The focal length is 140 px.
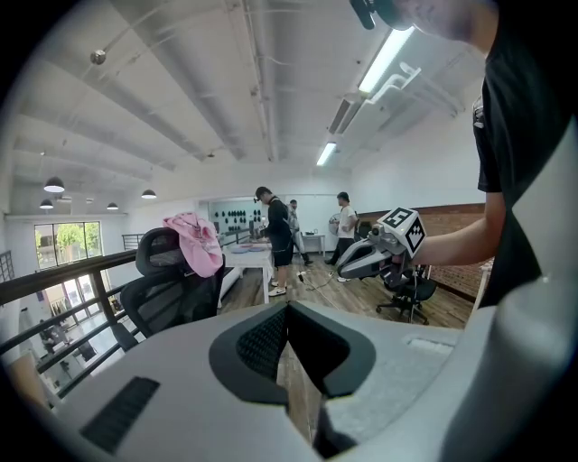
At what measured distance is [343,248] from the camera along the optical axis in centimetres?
270.8

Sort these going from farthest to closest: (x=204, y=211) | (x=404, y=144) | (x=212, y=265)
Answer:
(x=204, y=211) → (x=404, y=144) → (x=212, y=265)

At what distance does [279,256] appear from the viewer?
204.8cm

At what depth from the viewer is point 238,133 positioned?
3106 millimetres

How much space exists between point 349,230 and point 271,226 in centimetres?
155.1

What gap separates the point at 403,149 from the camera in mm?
2248

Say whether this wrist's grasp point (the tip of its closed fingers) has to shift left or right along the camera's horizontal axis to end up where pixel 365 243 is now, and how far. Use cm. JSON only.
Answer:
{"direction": "right", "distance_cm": 17.3}

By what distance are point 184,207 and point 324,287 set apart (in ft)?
18.678

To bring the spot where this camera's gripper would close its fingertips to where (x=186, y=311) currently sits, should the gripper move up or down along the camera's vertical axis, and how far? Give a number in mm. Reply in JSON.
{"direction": "down", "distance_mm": 310}

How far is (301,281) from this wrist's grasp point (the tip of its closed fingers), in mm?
2754

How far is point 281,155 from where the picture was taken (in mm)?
4311

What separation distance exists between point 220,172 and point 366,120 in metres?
4.833

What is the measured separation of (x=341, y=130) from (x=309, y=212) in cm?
302.5

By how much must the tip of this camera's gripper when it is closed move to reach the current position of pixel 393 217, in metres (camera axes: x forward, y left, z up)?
(0.135, -0.209, 0.083)

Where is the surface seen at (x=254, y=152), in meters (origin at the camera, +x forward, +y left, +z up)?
(4.164, 1.192, 2.686)

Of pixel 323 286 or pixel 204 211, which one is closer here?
pixel 323 286

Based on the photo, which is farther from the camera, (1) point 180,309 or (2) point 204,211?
(2) point 204,211

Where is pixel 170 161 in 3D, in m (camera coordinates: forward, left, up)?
(3.929, 4.601, 2.720)

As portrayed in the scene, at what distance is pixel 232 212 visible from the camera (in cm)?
523.9

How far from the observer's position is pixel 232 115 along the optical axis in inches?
95.97

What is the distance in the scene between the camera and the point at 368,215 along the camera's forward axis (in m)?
3.947

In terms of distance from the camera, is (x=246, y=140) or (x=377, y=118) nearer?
(x=377, y=118)

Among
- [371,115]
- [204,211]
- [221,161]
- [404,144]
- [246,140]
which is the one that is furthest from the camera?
[204,211]

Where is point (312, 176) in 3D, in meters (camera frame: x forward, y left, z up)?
(4.754, -0.854, 2.048)

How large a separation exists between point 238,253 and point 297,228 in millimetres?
1000

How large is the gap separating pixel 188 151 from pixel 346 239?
519.4 cm

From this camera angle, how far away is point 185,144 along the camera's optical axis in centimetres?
315.0
